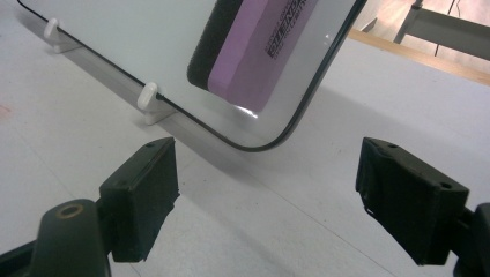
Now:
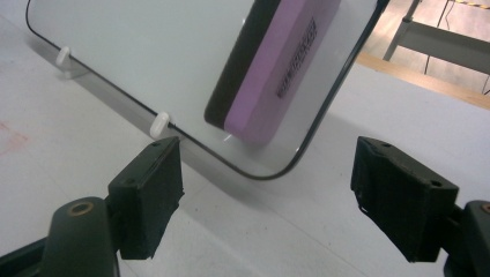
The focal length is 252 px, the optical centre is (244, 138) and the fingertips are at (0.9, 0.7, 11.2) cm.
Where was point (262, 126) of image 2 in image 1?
[251, 88]
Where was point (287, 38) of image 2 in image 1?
out of view
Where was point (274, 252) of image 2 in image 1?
[264, 227]
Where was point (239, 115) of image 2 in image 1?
[224, 71]
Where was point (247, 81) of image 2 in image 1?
[233, 33]
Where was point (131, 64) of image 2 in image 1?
[118, 33]
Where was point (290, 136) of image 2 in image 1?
[283, 104]
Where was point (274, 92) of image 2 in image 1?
[264, 49]
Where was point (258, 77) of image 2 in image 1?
[245, 27]
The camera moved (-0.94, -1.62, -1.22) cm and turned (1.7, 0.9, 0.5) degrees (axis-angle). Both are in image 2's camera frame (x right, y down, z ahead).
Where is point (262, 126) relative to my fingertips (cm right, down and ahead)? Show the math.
Match in image 1: (251, 88)
Lens distortion: small
With the camera's turn undone = (251, 88) rotated by (-1.7, -0.9, -0.5) degrees = (247, 96)
Shift in y = 96 - 126 = -30 px
Pixels from centre = 96 - 138 = -42 px
Depth = (focal length · move down - pixels from centre · move ahead) / shift = (252 · (-1.62) - (-42) · (-1.22)) / (-30) = (-408.24 - 51.24) / (-30) = -459.48 / (-30) = 15.3 cm
Right of the camera = (x - centre x) · depth / focal length = (262 - 244) · 15.3 / 252 = 1.1 cm
Down from the camera = (y - centre y) · depth / focal length = (126 - 138) · 15.3 / 252 = -0.7 cm
From the fingertips = (right, down, depth) - fingertips = (1.1, -0.7, 15.3) - (0.9, 0.7, 11.2) = (0.2, -1.4, 4.1) cm
If I closed now, would that point be between the fingertips? no
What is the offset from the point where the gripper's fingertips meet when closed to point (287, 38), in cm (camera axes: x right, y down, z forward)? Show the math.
Match in image 1: out of view, so can't triangulate
Depth by eye ≈ 12.5 cm
Right of the camera = (x - centre x) · depth / focal length = (287 - 244) · 12.5 / 252 = 2.1 cm
Down from the camera = (y - centre y) · depth / focal length = (38 - 138) · 12.5 / 252 = -5.0 cm
From the fingertips = (right, down, depth) - fingertips = (2.1, -5.0, 12.5) - (0.9, 0.7, 11.2) = (1.2, -5.7, 1.3) cm
If I closed now, would that point be between the fingertips? no
